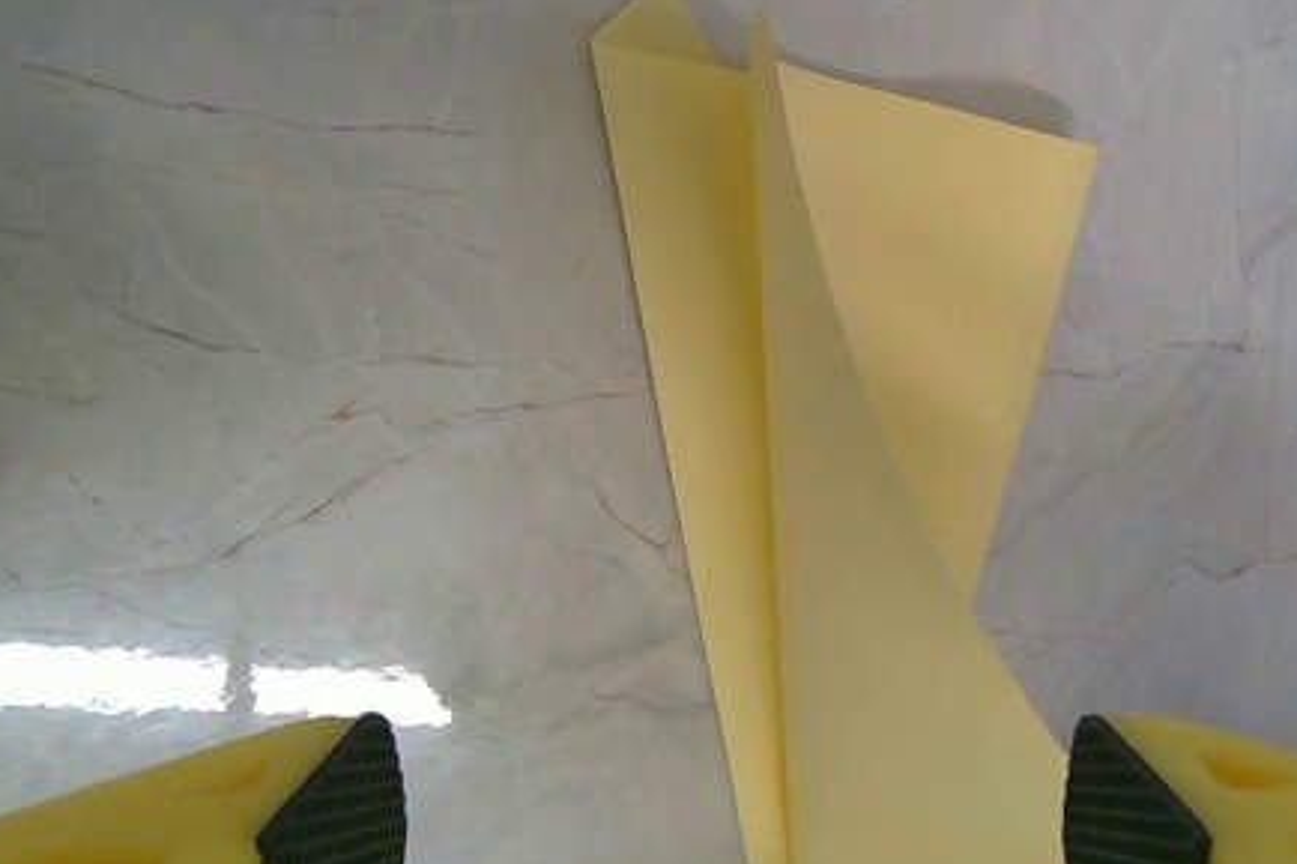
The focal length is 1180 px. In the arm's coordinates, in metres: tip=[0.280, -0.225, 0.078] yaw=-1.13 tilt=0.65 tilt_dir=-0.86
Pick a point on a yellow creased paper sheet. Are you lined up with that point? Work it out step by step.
Yellow creased paper sheet: at (847, 246)
Spot straight below the gripper: (429, 513)
Gap right in the image ≈ 0.062 m
Gap up in the image ≈ 0.024 m
Image right, in the arm's axes = (cos(yaw), sin(yaw)) = (cos(-1.13), sin(-1.13)) = (0.427, -0.904)
Image up, in the arm's axes = (-sin(yaw), cos(yaw)) = (0.904, 0.427)
Move = gap right × image right + gap up × image up = 0.062 × (0.427, -0.904) + 0.024 × (0.904, 0.427) = (0.048, -0.046) m
Target = tip + move = (0.280, -0.225) + (0.048, -0.046) = (0.328, -0.271) m
Length of the move = √(0.048² + (-0.046)²) = 0.066 m
Lined up (within 0.02 m)? 0.066 ≥ 0.02, so no
